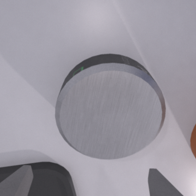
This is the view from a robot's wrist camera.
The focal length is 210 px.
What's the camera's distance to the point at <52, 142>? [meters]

0.212 meters.

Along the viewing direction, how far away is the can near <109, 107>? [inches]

6.2 inches.

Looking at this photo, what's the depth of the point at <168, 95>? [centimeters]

19.3 centimeters.

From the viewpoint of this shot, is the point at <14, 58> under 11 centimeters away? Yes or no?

No.

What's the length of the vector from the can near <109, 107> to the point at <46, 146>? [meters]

0.092 meters.

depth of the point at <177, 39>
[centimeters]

17.1 centimeters.

